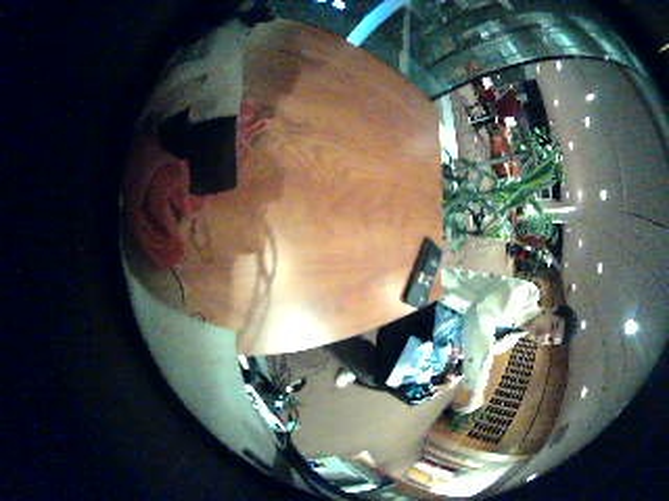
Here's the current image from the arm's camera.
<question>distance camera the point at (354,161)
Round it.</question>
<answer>~10 in</answer>
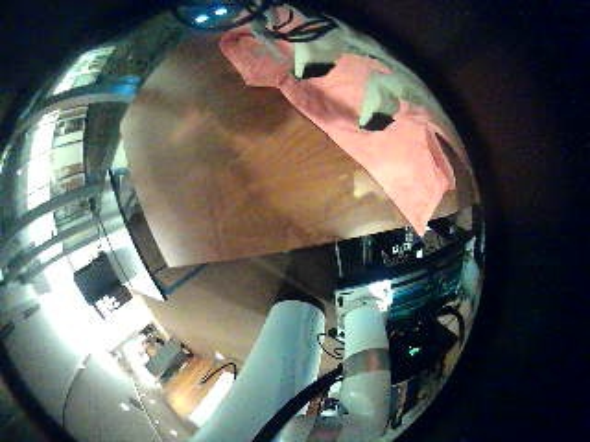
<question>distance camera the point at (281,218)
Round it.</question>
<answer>~8 in</answer>
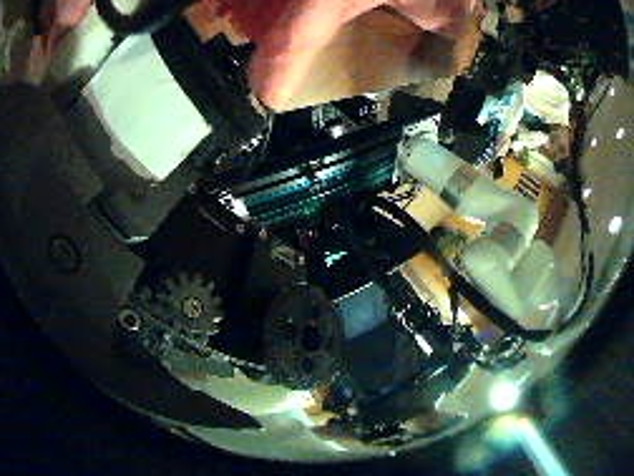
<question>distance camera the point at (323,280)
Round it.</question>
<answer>~17 in</answer>
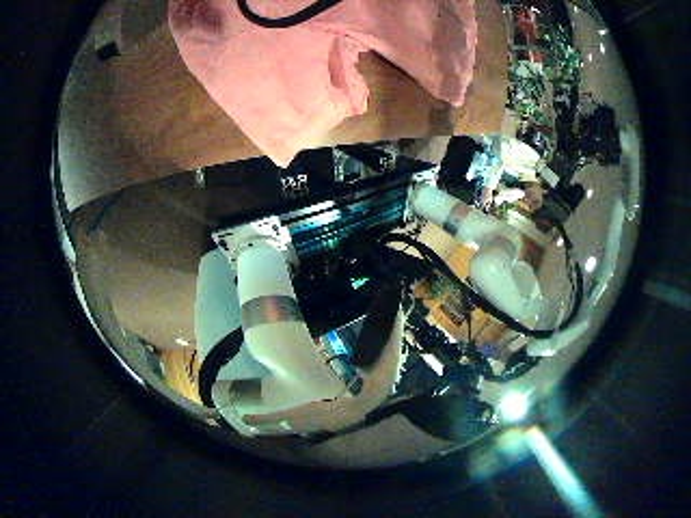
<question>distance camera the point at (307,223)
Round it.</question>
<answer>~13 in</answer>
